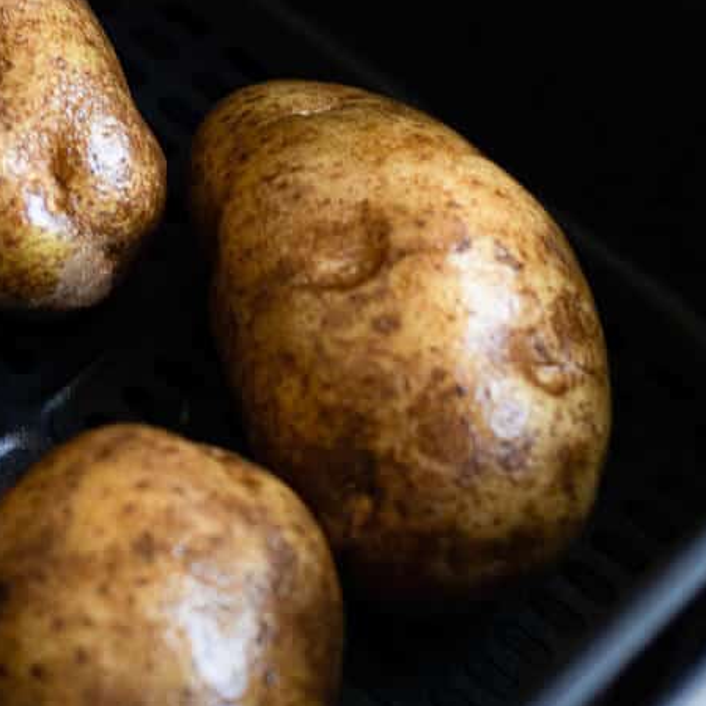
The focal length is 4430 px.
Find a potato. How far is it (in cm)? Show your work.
Location: (403, 337)
Endpoints: (268, 82), (522, 571)
Size in the image = √((522 - 268)² + (571 - 82)²) = 551 px
True size ≈ 9.8 cm
Distance = focal length · true size / size in the image = 4430 · 9.8 / 551 = 78.8 cm
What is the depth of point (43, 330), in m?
0.85
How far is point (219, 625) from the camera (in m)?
0.72
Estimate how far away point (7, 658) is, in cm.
73.2
